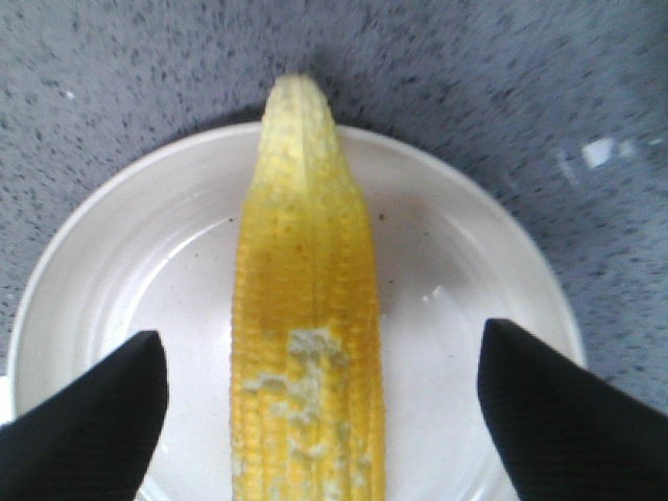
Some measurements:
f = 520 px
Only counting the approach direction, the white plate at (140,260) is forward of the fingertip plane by 0.07 meters.
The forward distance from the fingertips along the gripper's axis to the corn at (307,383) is 0.02 meters.
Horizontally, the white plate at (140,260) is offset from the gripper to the left.
